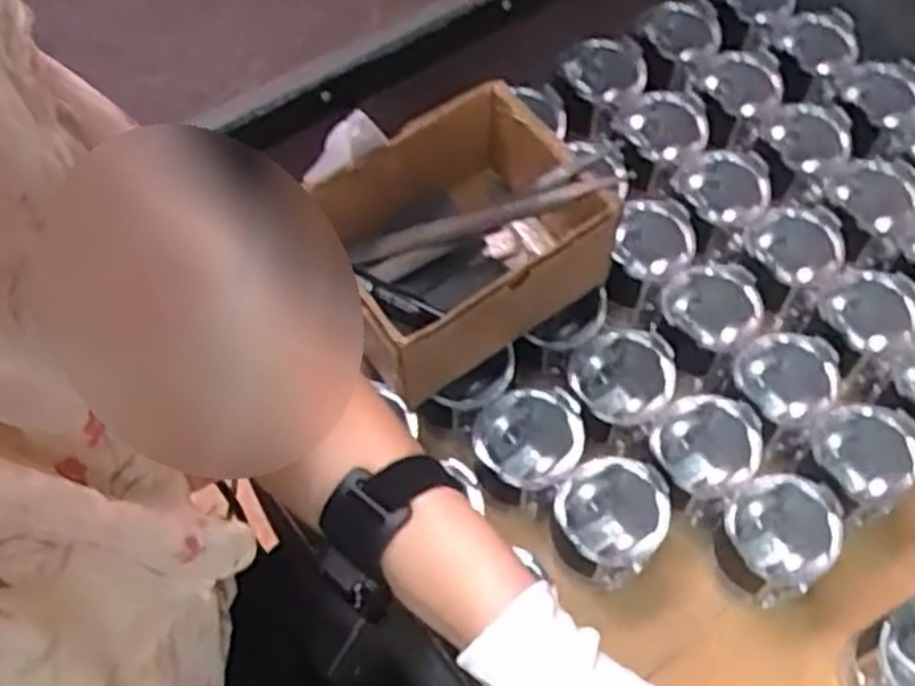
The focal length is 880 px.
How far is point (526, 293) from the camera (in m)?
0.621
